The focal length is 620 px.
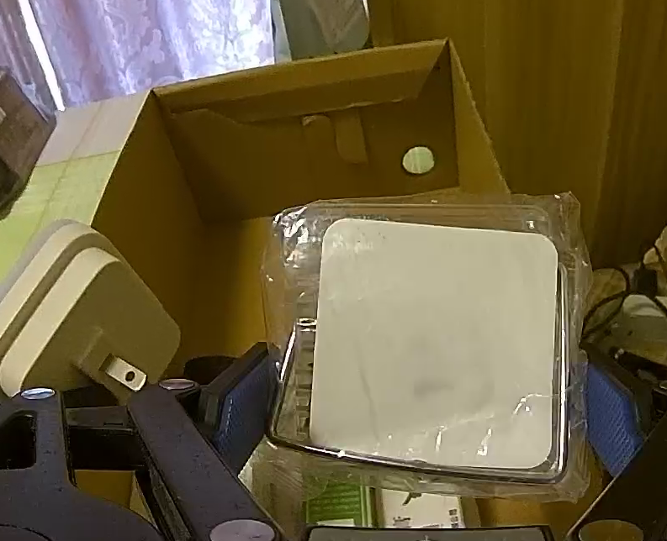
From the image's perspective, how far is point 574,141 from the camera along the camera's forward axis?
784 millimetres

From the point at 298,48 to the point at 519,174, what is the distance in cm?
45.7

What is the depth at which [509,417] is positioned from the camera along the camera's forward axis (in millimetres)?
121

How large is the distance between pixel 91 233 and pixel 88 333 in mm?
30

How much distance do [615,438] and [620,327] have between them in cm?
65.7

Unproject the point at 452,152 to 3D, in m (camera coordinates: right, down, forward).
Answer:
(0.087, -0.087, 0.453)

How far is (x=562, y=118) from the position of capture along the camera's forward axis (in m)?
0.755

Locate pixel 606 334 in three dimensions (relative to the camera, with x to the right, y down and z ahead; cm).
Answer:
(32.3, 8.2, 70.1)

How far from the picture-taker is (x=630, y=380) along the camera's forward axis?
102 mm

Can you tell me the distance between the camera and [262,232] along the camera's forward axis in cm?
48.7

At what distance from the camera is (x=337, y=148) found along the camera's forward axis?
1.467 feet

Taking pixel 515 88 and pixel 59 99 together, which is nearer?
pixel 515 88

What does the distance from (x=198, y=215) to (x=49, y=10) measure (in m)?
1.255

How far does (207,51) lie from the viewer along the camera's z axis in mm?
1531

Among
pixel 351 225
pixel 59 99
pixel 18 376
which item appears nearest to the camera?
pixel 351 225

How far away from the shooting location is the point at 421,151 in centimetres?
45.2

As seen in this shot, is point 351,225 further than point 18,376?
No

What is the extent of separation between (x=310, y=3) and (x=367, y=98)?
0.335 ft

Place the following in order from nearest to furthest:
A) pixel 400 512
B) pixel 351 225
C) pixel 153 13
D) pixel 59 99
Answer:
pixel 351 225 → pixel 400 512 → pixel 153 13 → pixel 59 99

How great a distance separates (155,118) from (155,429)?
14.47 inches

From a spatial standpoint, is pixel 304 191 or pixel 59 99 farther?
pixel 59 99

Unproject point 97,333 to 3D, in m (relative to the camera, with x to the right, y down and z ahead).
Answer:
(-0.071, 0.020, 0.180)

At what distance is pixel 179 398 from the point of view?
0.101 metres
